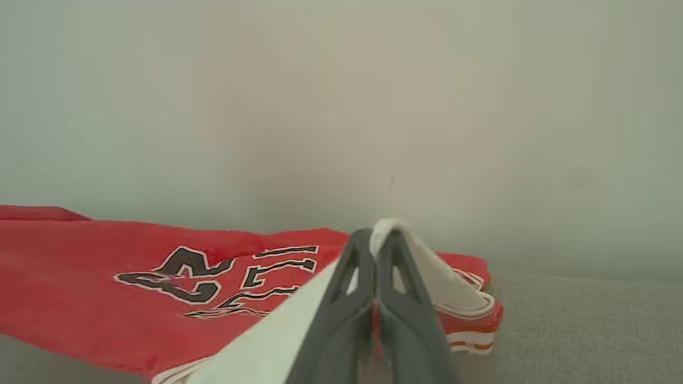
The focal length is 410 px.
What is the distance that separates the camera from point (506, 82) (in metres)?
0.292

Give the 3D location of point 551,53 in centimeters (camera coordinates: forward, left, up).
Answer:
(26.7, -14.3, 9.5)

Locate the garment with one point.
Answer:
(23, 283)

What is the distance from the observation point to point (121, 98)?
1.525 ft

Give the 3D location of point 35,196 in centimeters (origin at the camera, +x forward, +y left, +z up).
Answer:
(70.2, 48.7, -0.8)

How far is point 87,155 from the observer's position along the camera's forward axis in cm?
56.3

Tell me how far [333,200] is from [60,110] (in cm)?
34.9

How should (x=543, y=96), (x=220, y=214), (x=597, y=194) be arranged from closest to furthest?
(x=543, y=96), (x=597, y=194), (x=220, y=214)

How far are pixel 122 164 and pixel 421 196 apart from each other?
38.3cm

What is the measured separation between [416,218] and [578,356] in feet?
0.656

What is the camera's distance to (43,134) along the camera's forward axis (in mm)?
569

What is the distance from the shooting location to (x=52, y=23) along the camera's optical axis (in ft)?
1.423

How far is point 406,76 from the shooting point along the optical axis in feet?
1.051

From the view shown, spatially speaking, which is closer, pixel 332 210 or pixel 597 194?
pixel 597 194

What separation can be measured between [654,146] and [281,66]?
0.301 m

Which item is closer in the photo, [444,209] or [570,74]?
[570,74]

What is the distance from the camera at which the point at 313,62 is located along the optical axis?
0.345m

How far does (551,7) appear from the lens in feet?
0.817
